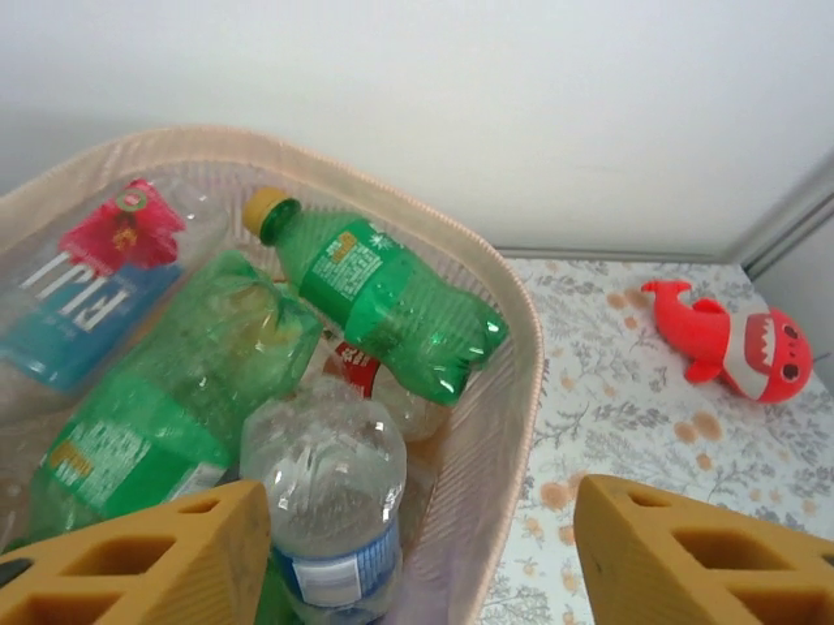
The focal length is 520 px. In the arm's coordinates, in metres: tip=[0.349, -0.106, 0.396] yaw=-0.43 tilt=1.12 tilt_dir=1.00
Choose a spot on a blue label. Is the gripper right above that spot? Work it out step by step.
Blue label: pixel (342, 576)
Where the gripper would land: (326, 616)
Offset right in the picture ≈ 0.003 m
Offset up in the picture ≈ 0.011 m
Picture right, in the arm's axes = (cos(yaw), sin(yaw)) = (cos(-0.43), sin(-0.43)) = (0.909, -0.417)
Picture up, in the arm's axes = (-sin(yaw), cos(yaw)) = (0.417, 0.909)
Move = offset right · picture right + offset up · picture up = 0.003 · (0.909, -0.417) + 0.011 · (0.417, 0.909) = (0.007, 0.009) m
Goal = tip + move = (0.349, -0.106) + (0.007, 0.009) = (0.356, -0.097) m
Length of the move = √(0.007² + 0.009²) = 0.011 m
Lined up (within 0.02 m)? 0.011 < 0.02, so yes
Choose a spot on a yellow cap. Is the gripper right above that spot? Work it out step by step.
Yellow cap: pixel (265, 210)
Where the gripper would land: (326, 616)
Offset right in the picture ≈ -0.057 m
Offset up in the picture ≈ 0.195 m
Picture right, in the arm's axes = (cos(yaw), sin(yaw)) = (cos(-0.43), sin(-0.43)) = (0.909, -0.417)
Picture up, in the arm's axes = (-sin(yaw), cos(yaw)) = (0.417, 0.909)
Move = offset right · picture right + offset up · picture up = -0.057 · (0.909, -0.417) + 0.195 · (0.417, 0.909) = (0.030, 0.201) m
Goal = tip + move = (0.349, -0.106) + (0.030, 0.201) = (0.379, 0.095) m
Length of the move = √(0.030² + 0.201²) = 0.203 m
Lined up (within 0.02 m)? 0.203 ≥ 0.02, so no
